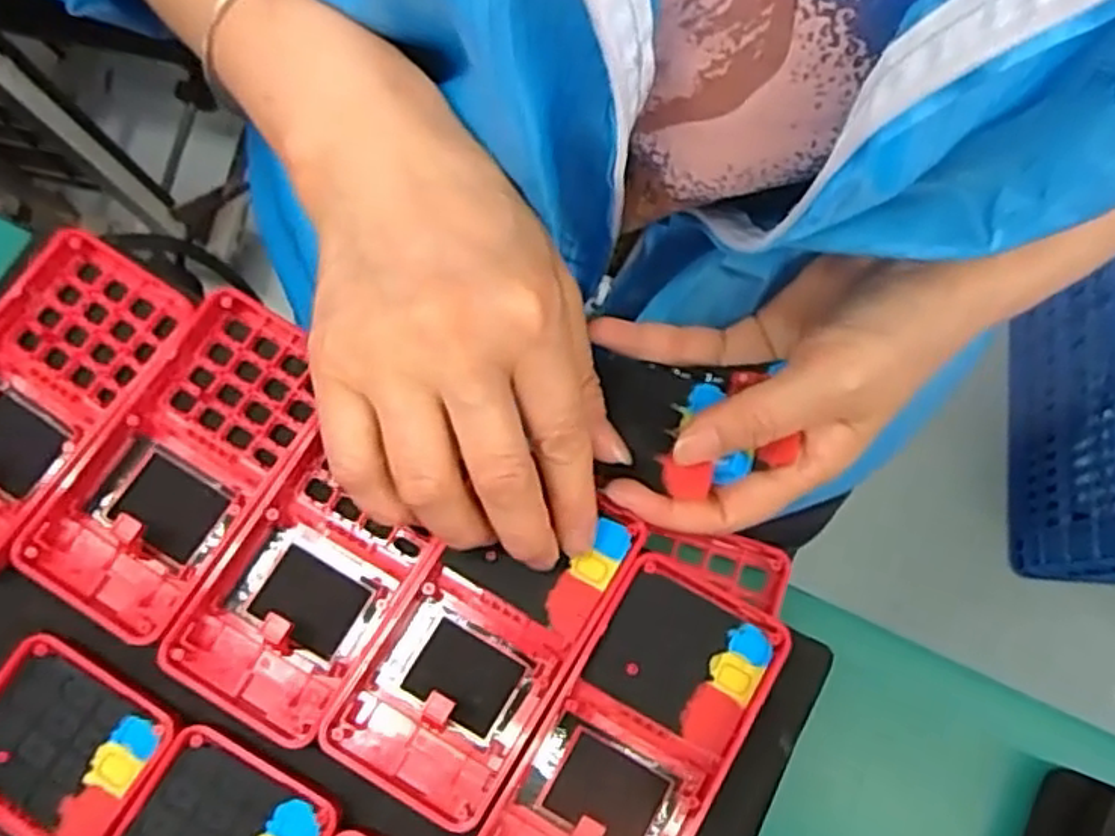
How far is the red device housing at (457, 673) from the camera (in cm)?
29.2
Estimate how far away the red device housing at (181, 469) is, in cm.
30.5
